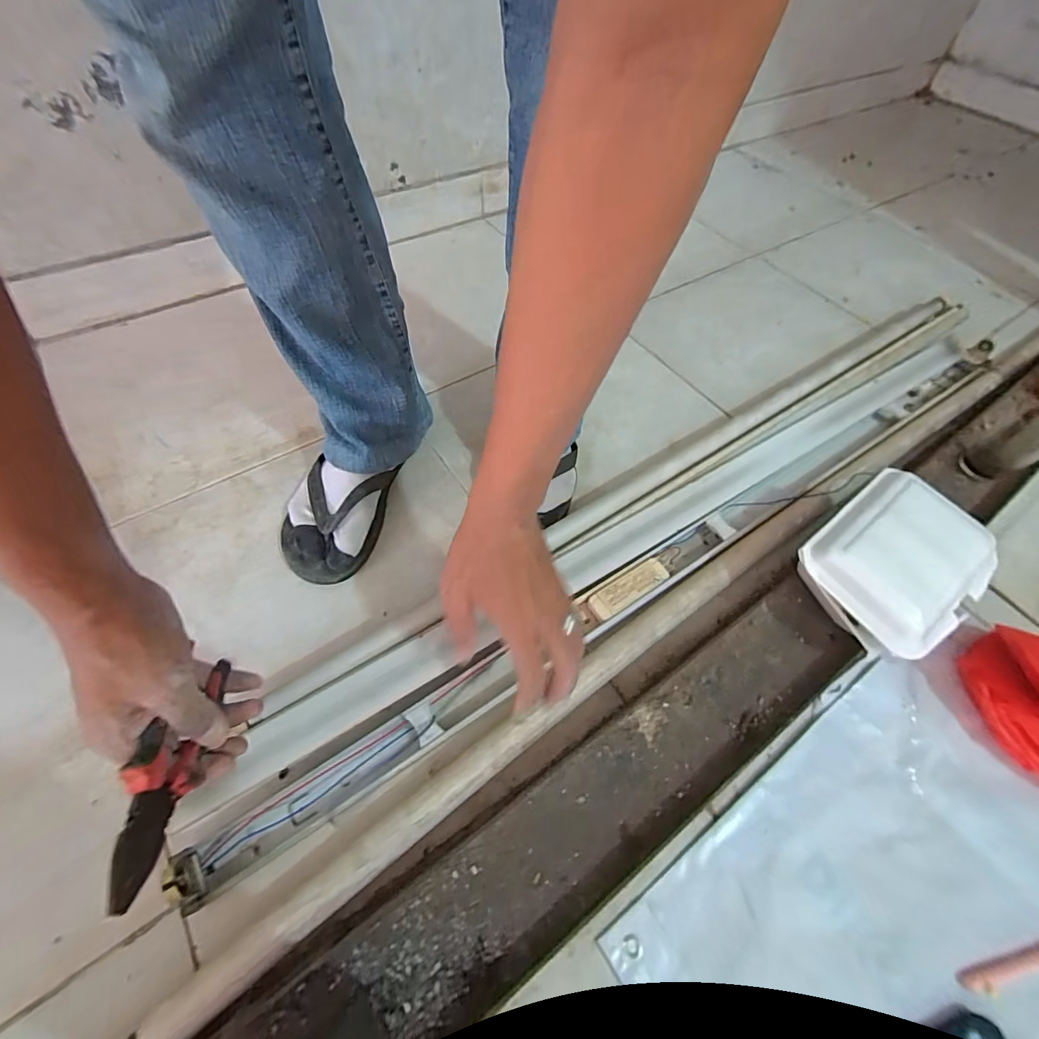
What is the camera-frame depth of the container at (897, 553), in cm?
46.3
